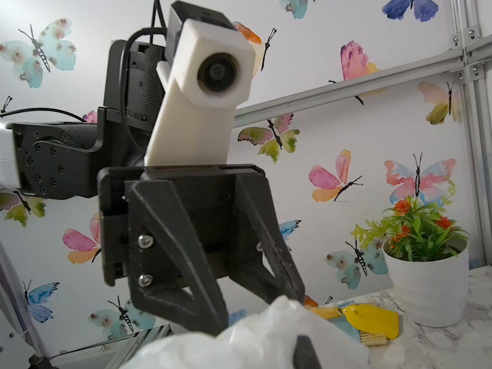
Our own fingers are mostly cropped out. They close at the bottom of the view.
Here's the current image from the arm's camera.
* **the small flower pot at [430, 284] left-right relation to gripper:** right
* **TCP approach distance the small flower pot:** 266 millimetres
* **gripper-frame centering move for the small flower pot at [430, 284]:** right 227 millimetres / down 221 millimetres
